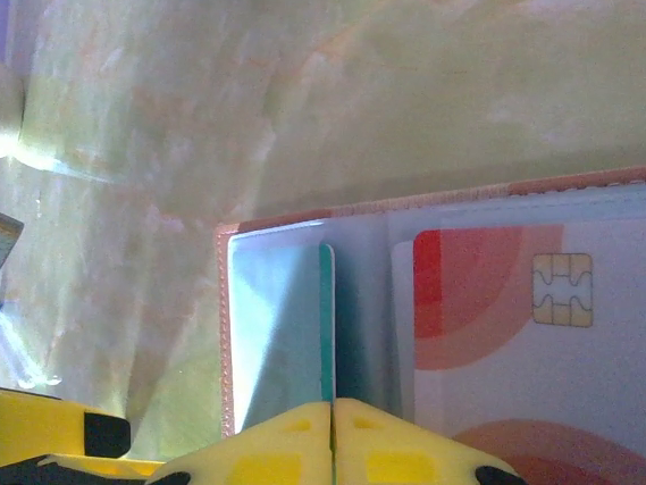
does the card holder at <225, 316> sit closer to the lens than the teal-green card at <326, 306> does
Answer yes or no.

No.

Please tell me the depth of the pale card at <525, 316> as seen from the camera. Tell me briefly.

It's 7.8 cm away.

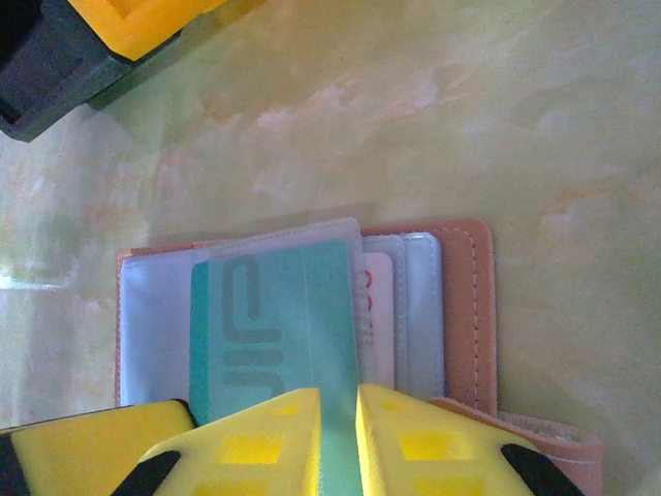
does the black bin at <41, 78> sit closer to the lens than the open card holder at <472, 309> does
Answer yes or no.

No.

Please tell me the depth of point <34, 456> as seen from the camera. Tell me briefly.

It's 9.2 cm away.

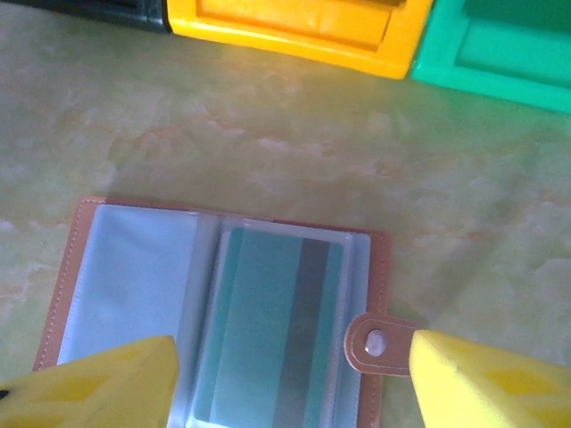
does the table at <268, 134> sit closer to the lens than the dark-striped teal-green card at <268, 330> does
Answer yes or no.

No.

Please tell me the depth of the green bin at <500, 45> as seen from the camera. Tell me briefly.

It's 14.6 cm away.

